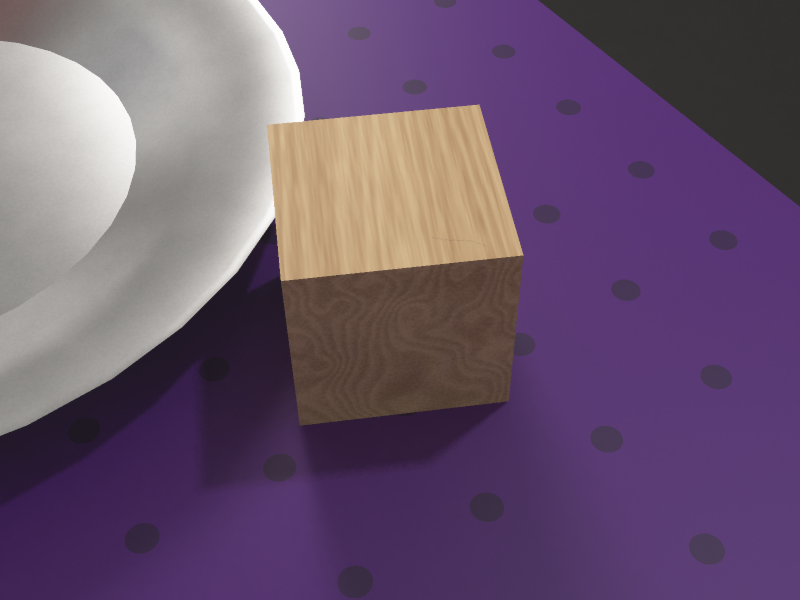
Has the surface at x=116, y=371 got more than 4 inches of space between it and the camera? -> yes
Please determine whether the surface at x=119, y=323 is closer to the camera than the block at x=394, y=263. -> no
Measure the block at x=394, y=263 to the surface at x=116, y=371, straight line. Reply in plain English. -> The Euclidean distance from the block at x=394, y=263 to the surface at x=116, y=371 measures 2.9 inches.
In this image, is the surface at x=620, y=266 over 27 inches away from the camera? -> no
Camera-to-surface at x=313, y=145 range? Reply in plain English. -> Measured from the camera, the surface at x=313, y=145 is 10.8 inches away.
Compute the depth of the surface at x=259, y=228 in camera coordinates. Reply in plain English. -> The depth at the surface at x=259, y=228 is 11.8 inches.
Is it the surface at x=662, y=85 or the surface at x=508, y=162 that's closer to the camera? Reply in plain English. -> Of the surface at x=662, y=85 and the surface at x=508, y=162, the shallower in depth is the surface at x=508, y=162.
